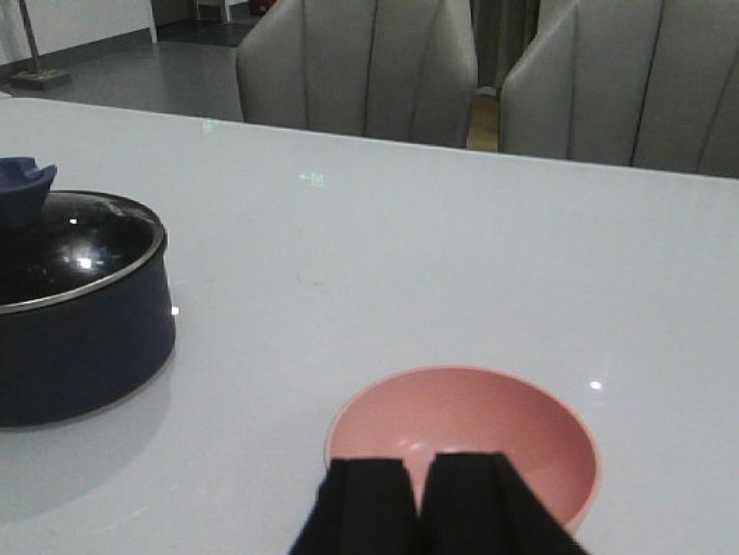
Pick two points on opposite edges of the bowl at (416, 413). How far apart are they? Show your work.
Physical size ≈ 13.2 cm
Opposite edges: (338, 416), (598, 462)
Size in the image = √((598 - 338)² + (462 - 416)²) = 264 px
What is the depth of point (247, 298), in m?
0.569
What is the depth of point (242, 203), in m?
0.739
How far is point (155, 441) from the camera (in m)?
0.423
